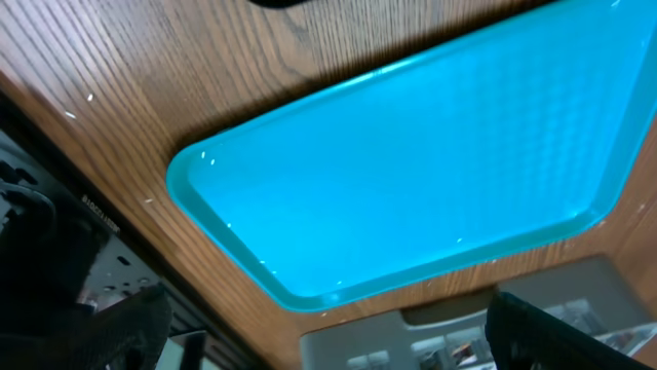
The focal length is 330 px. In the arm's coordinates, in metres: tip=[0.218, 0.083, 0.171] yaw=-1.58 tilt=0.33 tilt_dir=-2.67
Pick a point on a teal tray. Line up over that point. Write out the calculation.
Teal tray: pixel (450, 162)
Where the gripper would land: (288, 55)
Error right in the image ~ 0.144 m
Error up in the image ~ -0.107 m
Image right, in the arm's axes = (cos(yaw), sin(yaw)) = (cos(-1.58), sin(-1.58)) = (-0.009, -1.000)
Image up, in the arm's axes = (-sin(yaw), cos(yaw)) = (1.000, -0.009)
Move = error right * image right + error up * image up = 0.144 * (-0.009, -1.000) + (-0.107) * (1.000, -0.009) = (-0.108, -0.143) m
Goal = tip + move = (0.218, 0.083) + (-0.108, -0.143) = (0.110, -0.060) m
Length of the move = sqrt((-0.108)**2 + (-0.143)**2) = 0.179 m
Lined up before moving (within 0.02 m)? 0.179 >= 0.02, so no
